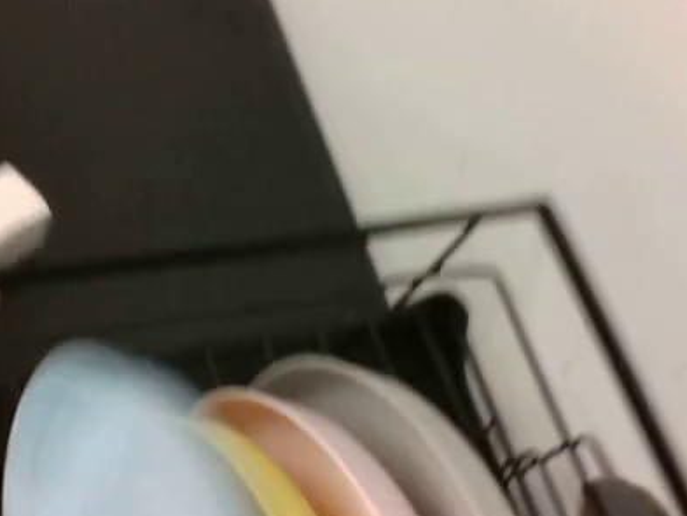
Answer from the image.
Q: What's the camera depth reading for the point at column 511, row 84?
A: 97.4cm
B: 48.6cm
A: B
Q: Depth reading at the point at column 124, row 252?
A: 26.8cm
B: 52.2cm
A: B
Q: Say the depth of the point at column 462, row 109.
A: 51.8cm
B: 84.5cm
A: A
